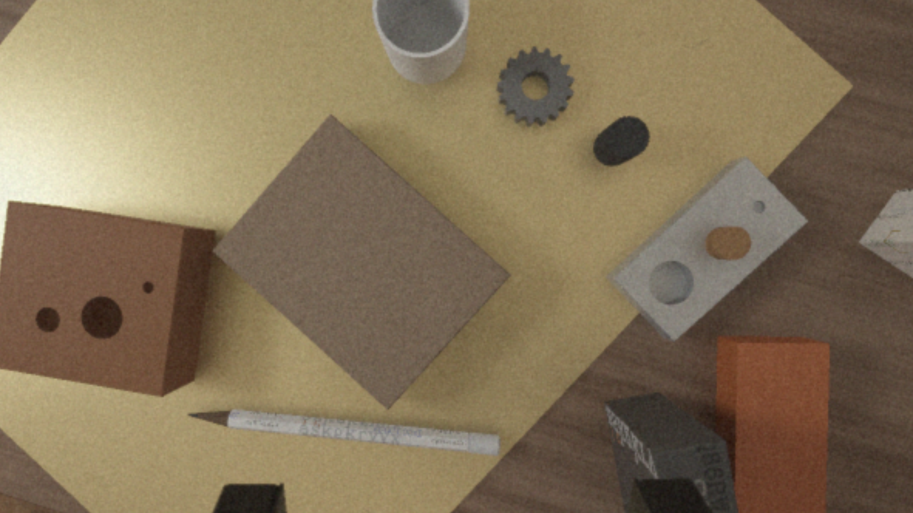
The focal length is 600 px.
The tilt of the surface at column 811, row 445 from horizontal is 0°.
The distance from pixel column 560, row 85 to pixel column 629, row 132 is 0.04 m.
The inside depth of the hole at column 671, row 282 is 0.01 m.
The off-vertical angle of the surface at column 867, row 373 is 90°.
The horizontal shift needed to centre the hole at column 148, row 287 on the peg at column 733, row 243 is 0.24 m.
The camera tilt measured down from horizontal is 89°.
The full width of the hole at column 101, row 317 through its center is 0.02 m.
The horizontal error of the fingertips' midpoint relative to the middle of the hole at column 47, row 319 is 0.18 m.
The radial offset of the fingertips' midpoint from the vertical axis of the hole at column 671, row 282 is 0.10 m.
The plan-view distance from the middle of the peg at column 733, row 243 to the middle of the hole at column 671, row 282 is 0.03 m.
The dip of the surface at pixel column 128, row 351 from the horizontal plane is 0°.
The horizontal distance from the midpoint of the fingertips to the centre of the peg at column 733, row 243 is 0.13 m.
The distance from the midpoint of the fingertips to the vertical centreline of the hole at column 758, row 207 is 0.15 m.
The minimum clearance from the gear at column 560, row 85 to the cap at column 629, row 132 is 0.02 m.
